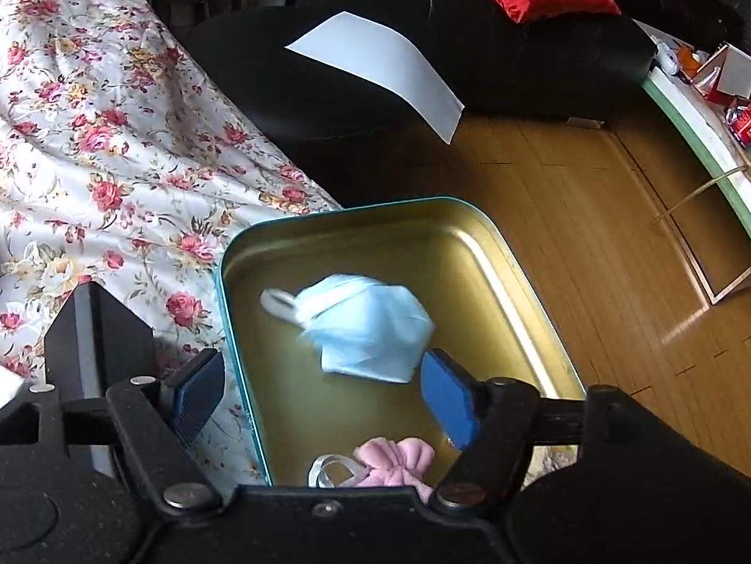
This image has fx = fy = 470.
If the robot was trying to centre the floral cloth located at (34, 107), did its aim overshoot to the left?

no

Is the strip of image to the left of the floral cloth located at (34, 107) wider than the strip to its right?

no

